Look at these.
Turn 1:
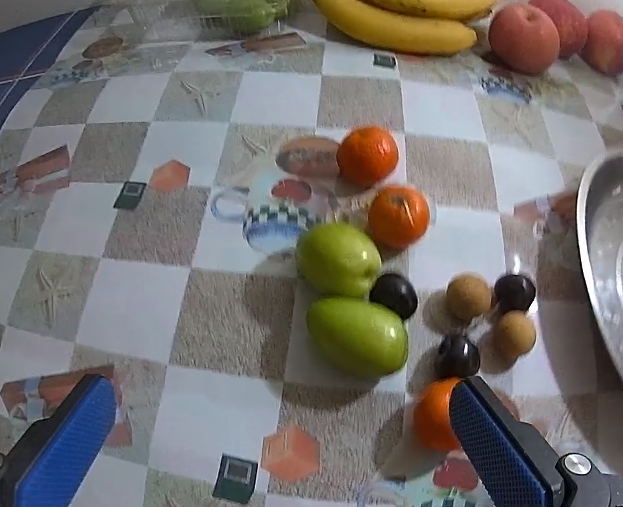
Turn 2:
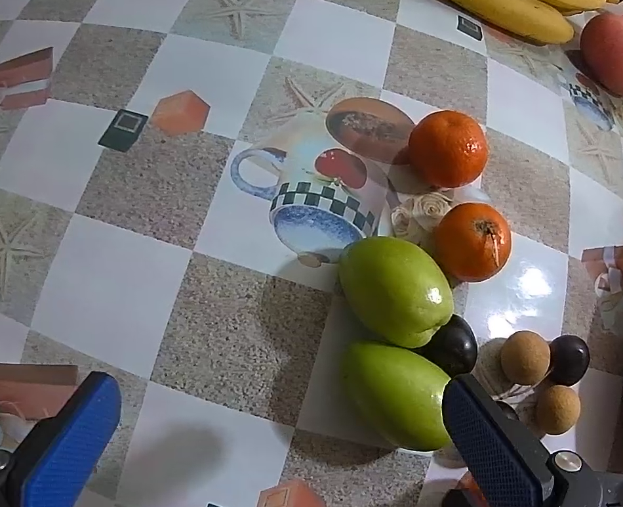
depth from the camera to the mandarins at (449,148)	0.18 m
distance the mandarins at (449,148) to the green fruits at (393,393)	0.11 m
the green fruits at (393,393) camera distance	0.14 m
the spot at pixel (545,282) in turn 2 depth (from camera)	0.20 m
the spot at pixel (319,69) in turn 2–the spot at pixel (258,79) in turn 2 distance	0.04 m
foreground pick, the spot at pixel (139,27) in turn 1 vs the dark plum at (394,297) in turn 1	the dark plum at (394,297) in turn 1
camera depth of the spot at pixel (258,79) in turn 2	0.21 m
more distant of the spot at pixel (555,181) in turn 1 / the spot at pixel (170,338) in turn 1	the spot at pixel (555,181) in turn 1
